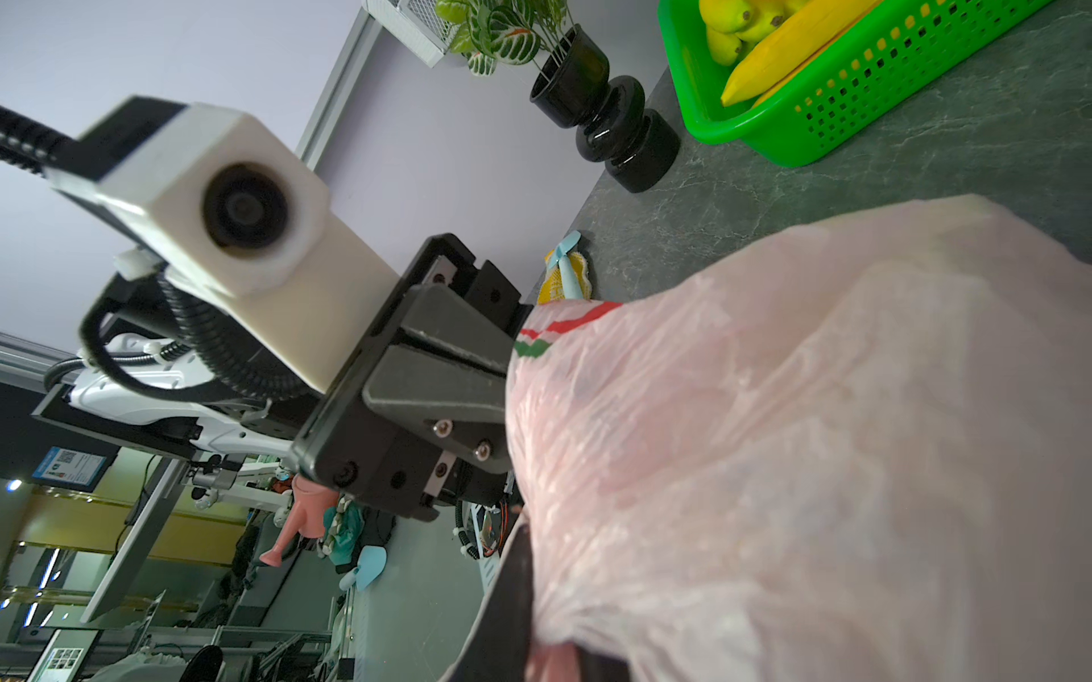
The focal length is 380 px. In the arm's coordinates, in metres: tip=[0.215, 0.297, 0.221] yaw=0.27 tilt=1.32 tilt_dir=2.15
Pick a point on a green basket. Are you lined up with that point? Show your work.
Green basket: pixel (911, 38)
Going straight down, the gripper lands at: (868, 622)
Offset right in the picture ~ 0.171 m
Offset up in the picture ~ 0.263 m
Picture right, in the arm's axes = (cos(yaw), sin(yaw)) = (cos(0.27), sin(0.27)) = (0.964, 0.267)
Picture up, in the arm's axes = (-sin(yaw), cos(yaw)) = (-0.267, 0.964)
Move = offset right * picture right + offset up * picture up = 0.171 * (0.964, 0.267) + 0.263 * (-0.267, 0.964) = (0.095, 0.299) m
Target = tip + move = (0.215, 0.297) + (0.095, 0.299) = (0.310, 0.596) m
Length of the move = sqrt(0.095**2 + 0.299**2) = 0.314 m
Lined up (within 0.02 m)? 0.314 >= 0.02, so no
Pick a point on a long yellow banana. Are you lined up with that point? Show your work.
Long yellow banana: pixel (805, 32)
Going straight down, the gripper lands at: (868, 622)
Offset right in the picture ~ 0.142 m, after correcting for the viewing angle (in raw pixels, the point is left of the landing spot)
Offset up in the picture ~ 0.324 m
Picture right, in the arm's axes = (cos(yaw), sin(yaw)) = (cos(0.27), sin(0.27)) = (0.964, 0.267)
Picture up, in the arm's axes = (-sin(yaw), cos(yaw)) = (-0.267, 0.964)
Move = offset right * picture right + offset up * picture up = 0.142 * (0.964, 0.267) + 0.324 * (-0.267, 0.964) = (0.050, 0.350) m
Target = tip + move = (0.215, 0.297) + (0.050, 0.350) = (0.265, 0.647) m
Length of the move = sqrt(0.050**2 + 0.350**2) = 0.354 m
Lined up (within 0.02 m)? 0.354 >= 0.02, so no
